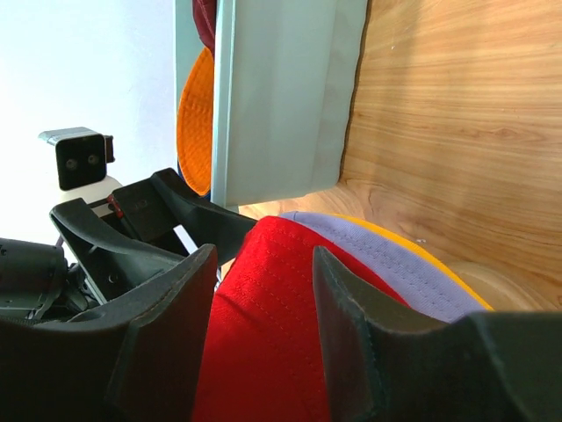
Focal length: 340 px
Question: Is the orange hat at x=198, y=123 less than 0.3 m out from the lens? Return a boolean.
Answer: False

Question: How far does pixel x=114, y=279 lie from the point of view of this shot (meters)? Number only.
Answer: 0.234

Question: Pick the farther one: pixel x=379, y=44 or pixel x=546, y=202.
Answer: pixel x=379, y=44

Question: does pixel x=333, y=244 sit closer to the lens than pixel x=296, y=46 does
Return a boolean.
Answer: True

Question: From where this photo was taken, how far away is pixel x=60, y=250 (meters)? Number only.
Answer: 0.296

